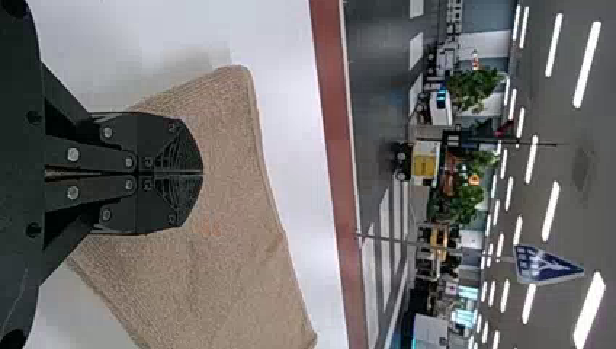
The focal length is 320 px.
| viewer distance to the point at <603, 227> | 3.823m |
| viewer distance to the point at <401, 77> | 5.473m |
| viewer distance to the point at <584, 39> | 5.072m |
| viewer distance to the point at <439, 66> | 8.495m |
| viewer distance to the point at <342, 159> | 3.187m |
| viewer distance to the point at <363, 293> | 4.212m |
